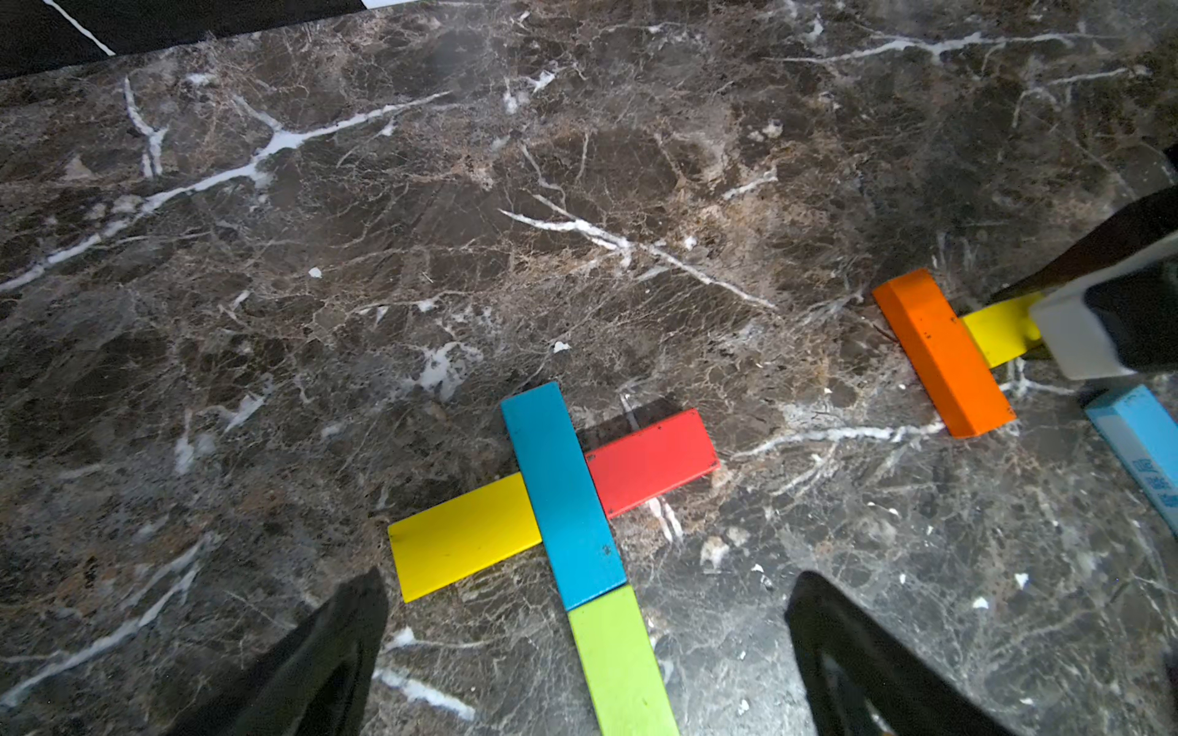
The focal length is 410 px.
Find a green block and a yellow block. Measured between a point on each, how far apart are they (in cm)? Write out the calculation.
Green block: at (622, 663), depth ≈ 16.9 cm
Yellow block: at (465, 539), depth ≈ 17.7 cm
Gap in the image plane ≈ 8.0 cm
Depth gap = 17.7 - 16.9 = 0.8 cm
Straight-line distance = √(gap in the image plane² + depth gap²) = √(8.0² + 0.8²) = 8.0 cm
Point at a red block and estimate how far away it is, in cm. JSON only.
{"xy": [649, 463], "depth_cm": 19.4}
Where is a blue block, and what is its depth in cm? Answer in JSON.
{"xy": [562, 490], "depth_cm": 18.6}
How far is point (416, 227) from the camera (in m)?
0.234
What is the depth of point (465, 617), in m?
0.181
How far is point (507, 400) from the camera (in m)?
0.195
